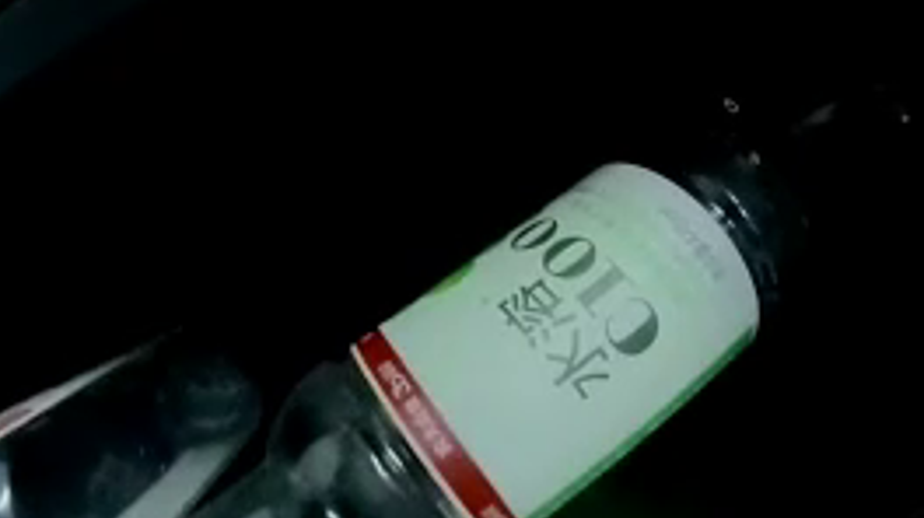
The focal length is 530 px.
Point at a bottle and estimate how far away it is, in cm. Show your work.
Position in the image: (463, 418)
Endpoints: (432, 291), (581, 489)
Span in pixels = √((581 - 432)² + (489 - 291)²) = 248 px
Actual span ≈ 5.4 cm
Distance = focal length × actual span / span in pixels = 530 × 5.4 / 248 = 11.5 cm
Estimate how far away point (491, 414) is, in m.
0.107
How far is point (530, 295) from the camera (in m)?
0.113
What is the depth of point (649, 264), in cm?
10.9
